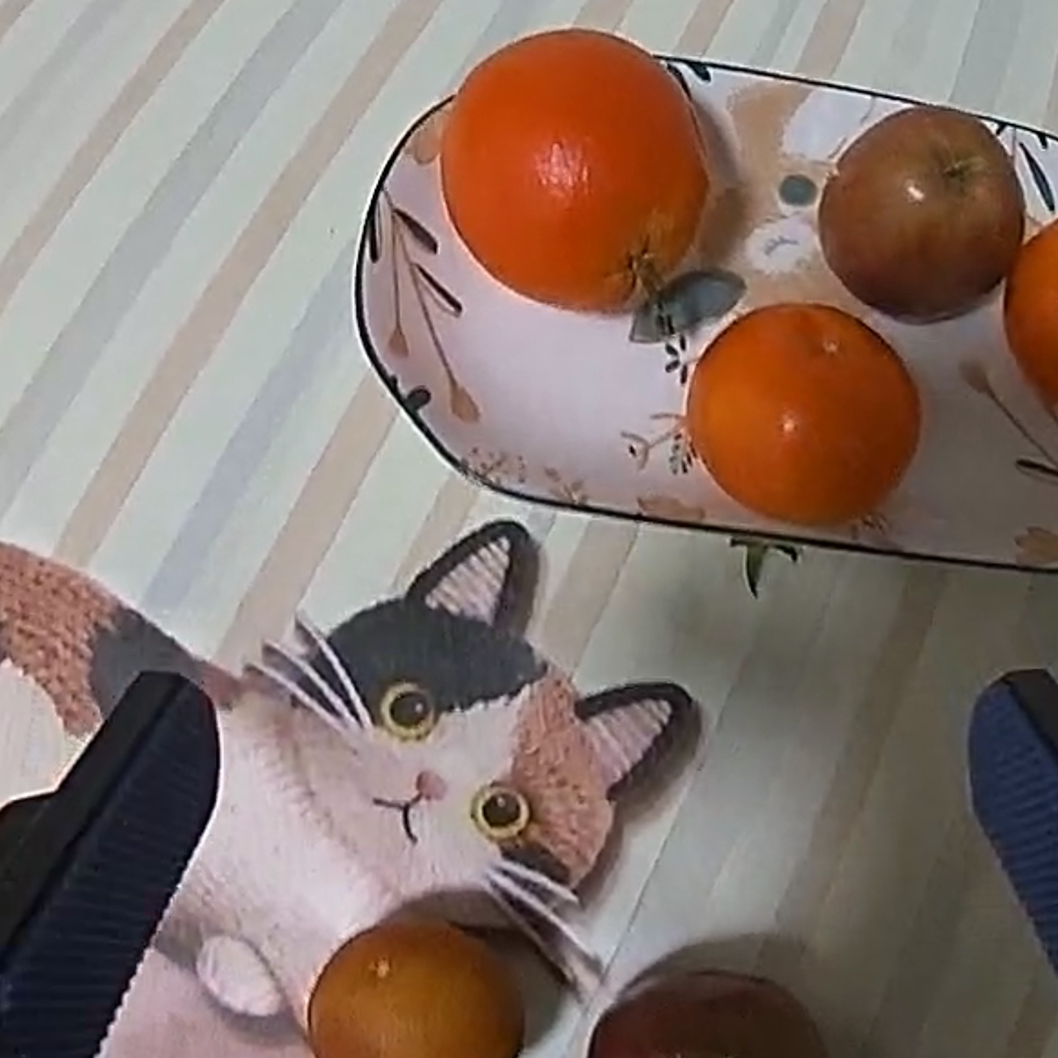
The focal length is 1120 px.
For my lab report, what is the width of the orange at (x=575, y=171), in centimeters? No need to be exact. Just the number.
7
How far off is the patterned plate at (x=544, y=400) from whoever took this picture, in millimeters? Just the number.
331
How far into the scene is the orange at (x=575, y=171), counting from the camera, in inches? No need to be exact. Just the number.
11
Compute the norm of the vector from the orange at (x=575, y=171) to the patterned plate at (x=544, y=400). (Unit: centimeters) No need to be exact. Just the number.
8
